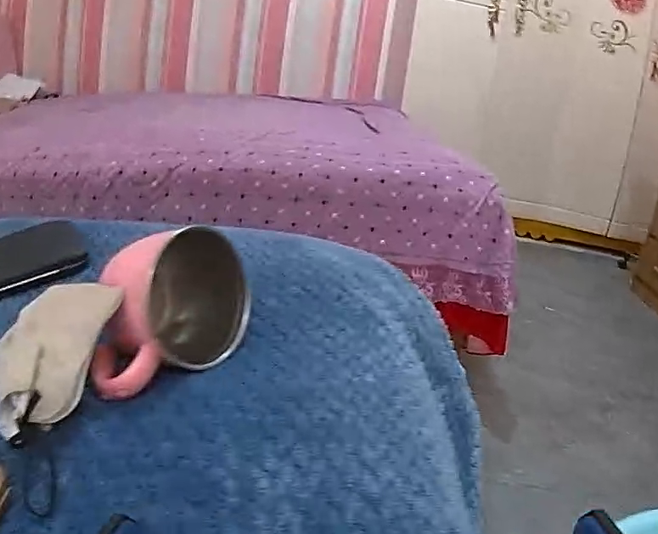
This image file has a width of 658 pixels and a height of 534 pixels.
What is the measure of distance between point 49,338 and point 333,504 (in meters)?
0.163

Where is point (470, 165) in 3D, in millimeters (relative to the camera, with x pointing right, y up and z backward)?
(301, 225, -1092)

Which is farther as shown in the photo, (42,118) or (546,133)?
(546,133)

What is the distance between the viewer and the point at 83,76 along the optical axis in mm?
2703

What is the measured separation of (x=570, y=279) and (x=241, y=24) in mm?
2138

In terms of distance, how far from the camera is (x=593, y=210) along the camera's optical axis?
246.3cm

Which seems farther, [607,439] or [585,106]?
[585,106]

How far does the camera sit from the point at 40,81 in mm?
2566

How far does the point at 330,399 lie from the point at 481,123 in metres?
2.295

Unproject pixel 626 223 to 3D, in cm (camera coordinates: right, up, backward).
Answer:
(156.9, 29.0, -247.7)

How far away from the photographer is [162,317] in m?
0.323

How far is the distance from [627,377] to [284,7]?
246.3 cm

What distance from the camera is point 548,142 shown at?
7.699 ft

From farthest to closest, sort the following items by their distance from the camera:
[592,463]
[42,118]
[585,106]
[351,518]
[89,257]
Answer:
[585,106], [42,118], [592,463], [89,257], [351,518]

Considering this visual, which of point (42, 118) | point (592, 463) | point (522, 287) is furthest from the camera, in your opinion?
point (522, 287)

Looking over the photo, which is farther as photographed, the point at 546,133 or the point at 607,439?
the point at 546,133

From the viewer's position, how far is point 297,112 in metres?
1.774

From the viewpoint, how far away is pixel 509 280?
3.335 ft

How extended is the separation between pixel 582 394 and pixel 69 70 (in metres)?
3.037

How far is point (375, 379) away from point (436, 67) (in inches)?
86.70

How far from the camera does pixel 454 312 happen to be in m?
1.086

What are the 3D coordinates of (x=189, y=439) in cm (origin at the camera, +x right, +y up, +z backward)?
(-6.5, -7.7, -22.6)

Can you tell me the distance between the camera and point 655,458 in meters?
0.995
